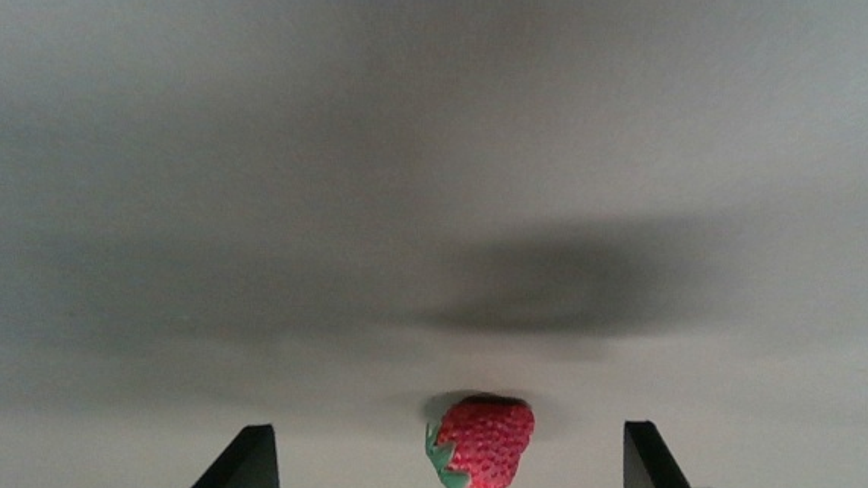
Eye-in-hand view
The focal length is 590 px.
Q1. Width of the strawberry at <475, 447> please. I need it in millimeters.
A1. 38 mm

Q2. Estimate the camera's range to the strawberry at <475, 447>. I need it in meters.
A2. Its depth is about 0.195 m.

